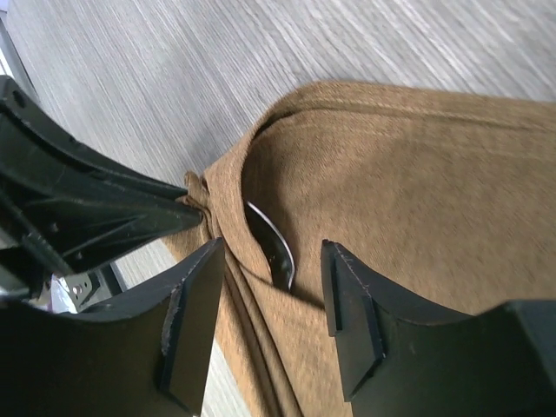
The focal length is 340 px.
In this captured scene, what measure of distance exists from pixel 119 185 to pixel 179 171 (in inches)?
2.64

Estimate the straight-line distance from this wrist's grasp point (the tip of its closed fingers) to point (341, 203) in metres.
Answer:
0.05

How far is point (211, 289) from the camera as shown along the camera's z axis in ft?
0.39

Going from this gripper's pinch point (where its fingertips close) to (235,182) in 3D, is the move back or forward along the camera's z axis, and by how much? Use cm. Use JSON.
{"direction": "forward", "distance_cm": 3.7}

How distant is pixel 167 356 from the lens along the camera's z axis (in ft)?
0.24

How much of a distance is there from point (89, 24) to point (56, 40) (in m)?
0.07

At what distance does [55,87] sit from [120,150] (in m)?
0.14

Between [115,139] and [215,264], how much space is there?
22.5 centimetres

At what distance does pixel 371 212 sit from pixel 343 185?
0.02m

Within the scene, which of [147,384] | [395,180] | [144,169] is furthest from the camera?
[144,169]

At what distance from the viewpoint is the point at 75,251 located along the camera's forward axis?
185mm

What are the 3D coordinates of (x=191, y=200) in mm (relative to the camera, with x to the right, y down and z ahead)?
(-55, -5, 215)

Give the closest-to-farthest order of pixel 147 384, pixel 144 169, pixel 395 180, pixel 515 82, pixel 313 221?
pixel 147 384 → pixel 515 82 → pixel 395 180 → pixel 313 221 → pixel 144 169

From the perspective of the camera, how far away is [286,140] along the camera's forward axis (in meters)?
0.19

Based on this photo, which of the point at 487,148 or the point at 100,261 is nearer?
the point at 487,148

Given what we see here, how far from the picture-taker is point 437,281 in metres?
0.15

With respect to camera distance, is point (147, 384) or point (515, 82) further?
point (515, 82)

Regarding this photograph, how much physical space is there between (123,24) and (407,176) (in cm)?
24.5

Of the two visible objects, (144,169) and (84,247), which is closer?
(84,247)

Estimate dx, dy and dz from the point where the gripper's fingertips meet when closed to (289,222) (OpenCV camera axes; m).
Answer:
(0.009, -0.010, 0.046)

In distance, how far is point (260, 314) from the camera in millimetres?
208

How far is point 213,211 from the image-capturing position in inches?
8.61

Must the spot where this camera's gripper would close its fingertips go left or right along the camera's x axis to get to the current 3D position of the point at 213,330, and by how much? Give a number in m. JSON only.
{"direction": "left", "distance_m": 0.021}

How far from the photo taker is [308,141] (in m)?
0.18

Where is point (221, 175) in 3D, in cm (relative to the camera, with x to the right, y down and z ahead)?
(-3.4, -1.9, 19.9)

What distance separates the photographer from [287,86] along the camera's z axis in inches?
7.10

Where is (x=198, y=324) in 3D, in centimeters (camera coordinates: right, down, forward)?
(-2.4, 3.5, 10.2)
